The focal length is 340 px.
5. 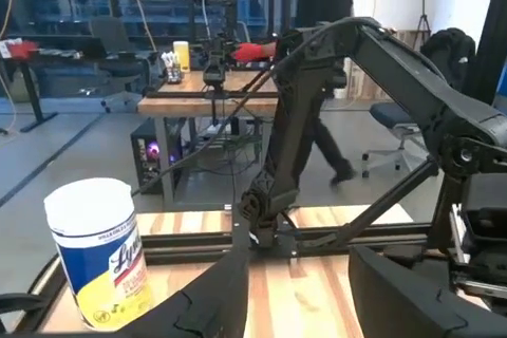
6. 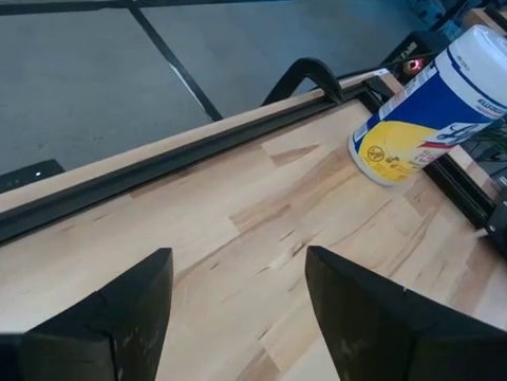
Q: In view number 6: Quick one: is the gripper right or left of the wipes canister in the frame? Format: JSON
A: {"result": "left"}
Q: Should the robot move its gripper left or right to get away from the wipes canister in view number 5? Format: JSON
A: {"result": "right"}
